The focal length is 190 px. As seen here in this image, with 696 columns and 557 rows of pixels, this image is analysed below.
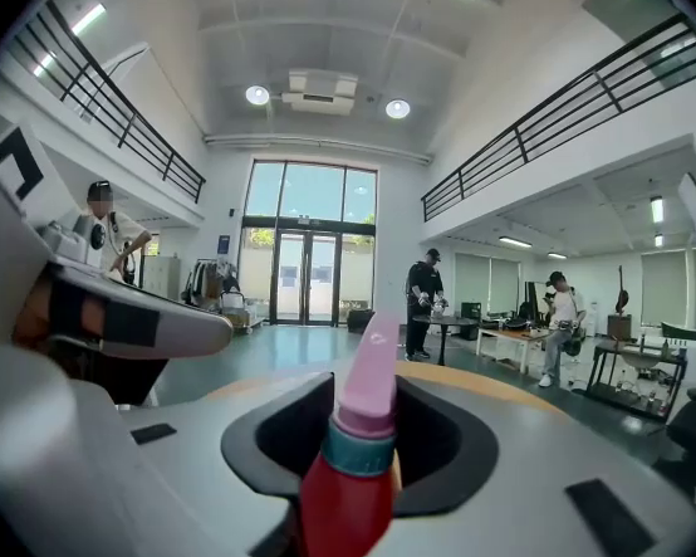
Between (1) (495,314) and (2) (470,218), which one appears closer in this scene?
(2) (470,218)

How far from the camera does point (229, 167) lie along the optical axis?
12.449ft

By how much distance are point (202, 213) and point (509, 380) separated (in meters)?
6.14

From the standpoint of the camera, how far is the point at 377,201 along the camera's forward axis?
416.6 centimetres

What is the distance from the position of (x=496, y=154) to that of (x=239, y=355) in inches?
183.79

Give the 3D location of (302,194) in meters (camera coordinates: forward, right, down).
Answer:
(4.177, -1.078, -1.937)

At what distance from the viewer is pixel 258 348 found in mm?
2592

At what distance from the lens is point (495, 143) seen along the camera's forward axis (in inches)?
78.41

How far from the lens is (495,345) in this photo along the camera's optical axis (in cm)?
300.7

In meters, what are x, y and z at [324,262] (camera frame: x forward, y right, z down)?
(4.214, -0.518, -0.363)

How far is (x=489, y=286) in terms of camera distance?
15.058ft

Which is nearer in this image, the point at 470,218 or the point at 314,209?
the point at 470,218

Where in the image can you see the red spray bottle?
(342,503)

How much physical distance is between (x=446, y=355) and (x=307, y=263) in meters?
3.29

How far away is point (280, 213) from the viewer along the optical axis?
13.474 ft

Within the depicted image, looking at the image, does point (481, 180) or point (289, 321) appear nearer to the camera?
point (481, 180)

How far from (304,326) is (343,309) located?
0.93 meters

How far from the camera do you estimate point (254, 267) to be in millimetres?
4041
